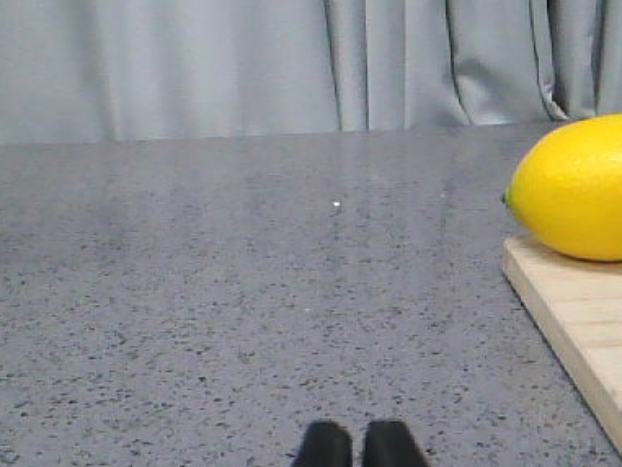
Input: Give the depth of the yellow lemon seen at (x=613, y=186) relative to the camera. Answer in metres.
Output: 0.332 meters
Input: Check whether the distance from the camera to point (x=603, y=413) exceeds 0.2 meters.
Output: yes
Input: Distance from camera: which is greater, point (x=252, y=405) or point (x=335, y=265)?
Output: point (x=335, y=265)
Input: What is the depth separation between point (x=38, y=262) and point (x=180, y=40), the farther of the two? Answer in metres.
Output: 0.240 meters
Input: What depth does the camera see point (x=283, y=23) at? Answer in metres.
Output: 0.676 meters
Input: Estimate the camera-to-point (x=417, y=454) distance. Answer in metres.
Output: 0.100 meters
